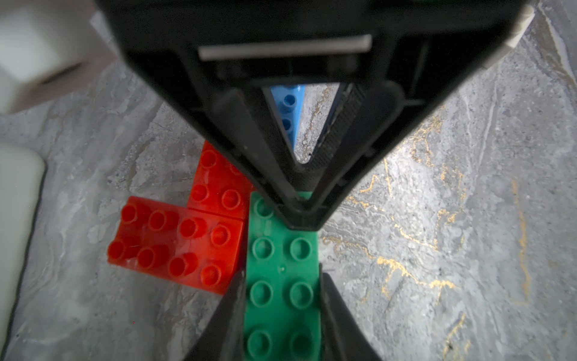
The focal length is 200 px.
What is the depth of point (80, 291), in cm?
13.1
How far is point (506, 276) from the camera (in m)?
0.12
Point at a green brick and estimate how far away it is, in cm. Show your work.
Pixel: (283, 311)
Endpoints: (246, 276), (319, 276)
Size in the image = 319 - 246 = 73 px
Physical size ≈ 3.0 cm
Depth = focal length * physical size / size in the image = 200 * 3.0 / 73 = 8.2 cm
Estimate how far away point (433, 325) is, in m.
0.12
